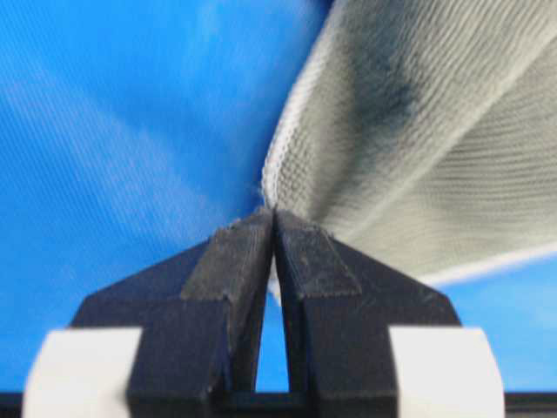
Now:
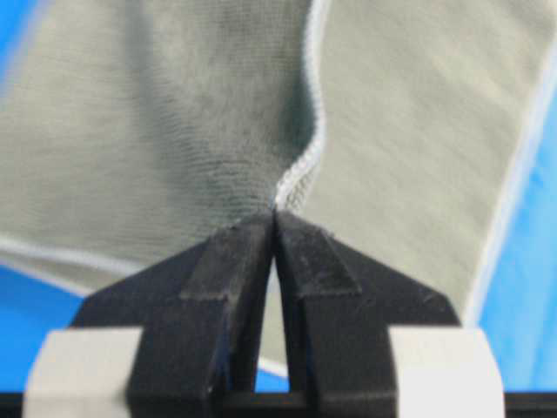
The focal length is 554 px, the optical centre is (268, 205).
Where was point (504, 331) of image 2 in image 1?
out of view
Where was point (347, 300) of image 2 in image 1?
on the gripper
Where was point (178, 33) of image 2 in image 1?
out of view
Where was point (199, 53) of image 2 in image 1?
out of view
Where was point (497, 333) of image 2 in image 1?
out of view
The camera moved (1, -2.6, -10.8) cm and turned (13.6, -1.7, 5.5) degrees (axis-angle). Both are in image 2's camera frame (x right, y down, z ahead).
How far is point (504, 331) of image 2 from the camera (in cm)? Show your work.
Match in image 1: out of view, so can't triangulate
Depth by eye: about 28.5 cm
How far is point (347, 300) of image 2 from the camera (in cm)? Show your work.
Match in image 1: it moves with the camera, so can't triangulate
Depth by eye: about 8.2 cm
